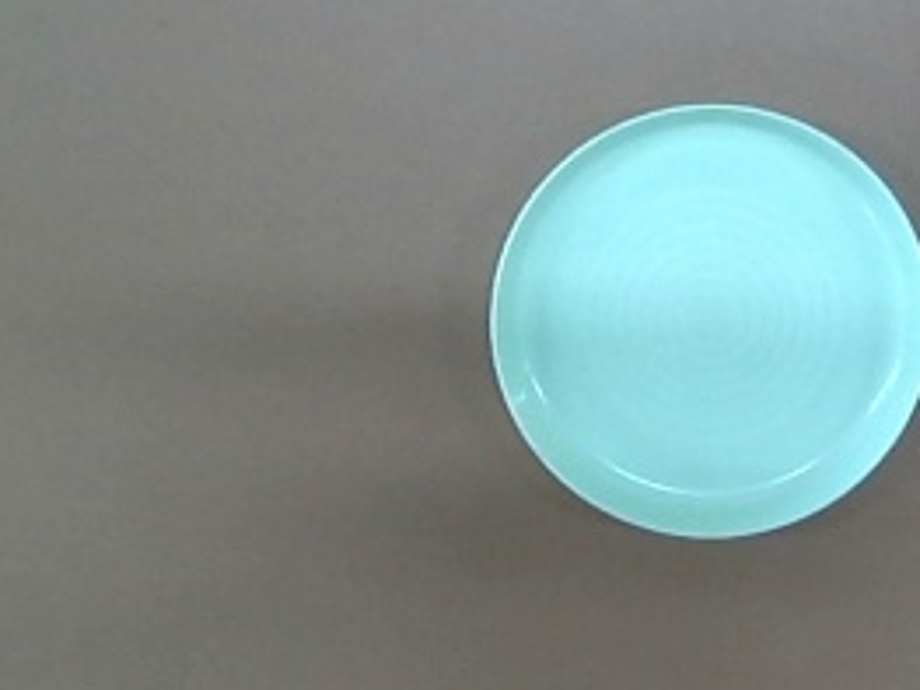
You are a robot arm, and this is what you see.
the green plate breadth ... 18.5 centimeters
